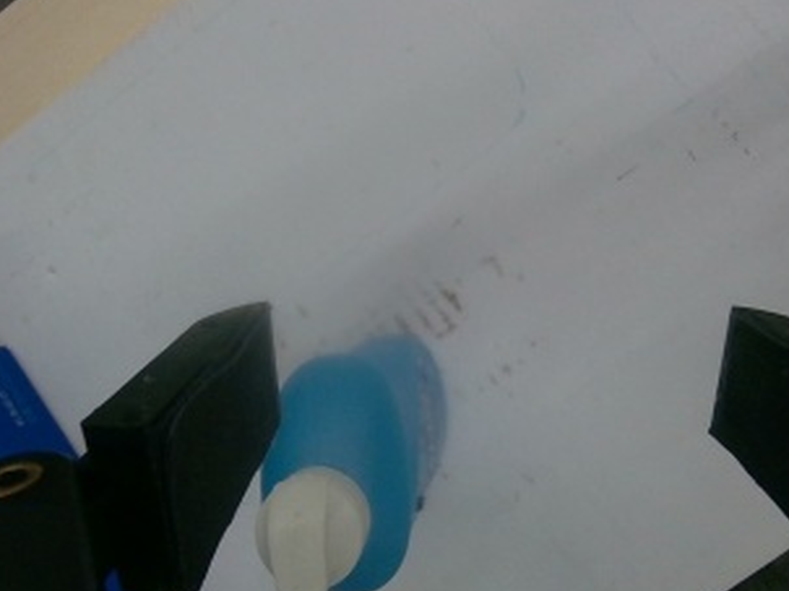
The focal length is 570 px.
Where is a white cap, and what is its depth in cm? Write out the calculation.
Position in the image: (313, 516)
Edge pixels: (262, 559), (369, 505)
Apparent size = sqrt((369 - 262)**2 + (559 - 505)**2) = 120 px
Actual size ~ 3.4 cm
Distance = focal length * actual size / apparent size = 570 * 3.4 / 120 = 16.1 cm
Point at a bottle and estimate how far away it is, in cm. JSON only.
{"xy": [355, 451], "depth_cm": 18.6}
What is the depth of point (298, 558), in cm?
15.7
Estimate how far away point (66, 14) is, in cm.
37.5
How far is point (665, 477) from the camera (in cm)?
33.9
